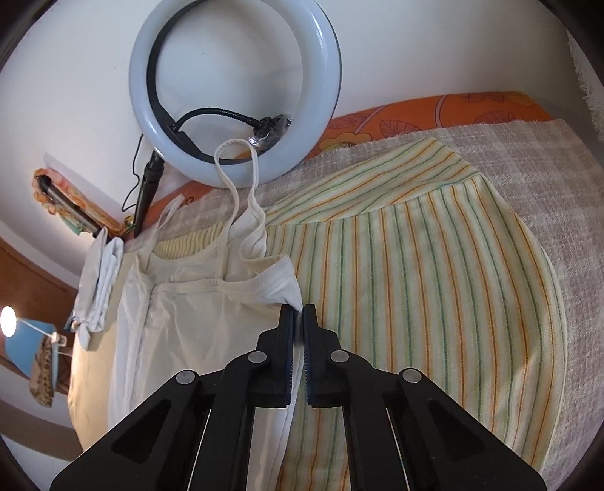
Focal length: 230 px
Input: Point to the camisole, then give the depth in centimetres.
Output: <196, 321>, 18 centimeters
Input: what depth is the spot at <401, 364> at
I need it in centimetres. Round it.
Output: 10 centimeters
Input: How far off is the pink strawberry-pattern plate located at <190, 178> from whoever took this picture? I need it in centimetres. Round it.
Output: No pink strawberry-pattern plate in view, so I can't say.
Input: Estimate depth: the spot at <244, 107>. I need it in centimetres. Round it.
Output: 24 centimeters
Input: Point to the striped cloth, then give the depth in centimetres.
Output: <423, 287>, 11 centimeters
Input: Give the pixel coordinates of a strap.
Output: <234, 189>
